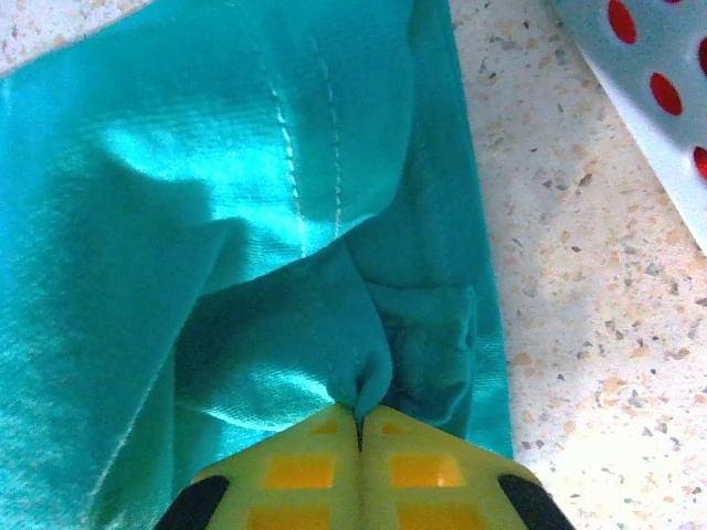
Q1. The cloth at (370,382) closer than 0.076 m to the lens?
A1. Nope.

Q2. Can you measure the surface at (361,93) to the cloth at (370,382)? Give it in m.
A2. Approximately 0.061 m.

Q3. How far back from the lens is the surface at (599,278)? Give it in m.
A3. Approximately 0.100 m.

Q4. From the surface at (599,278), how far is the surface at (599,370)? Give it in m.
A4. Approximately 0.022 m.

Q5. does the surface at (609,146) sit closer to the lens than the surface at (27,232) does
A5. Nope.

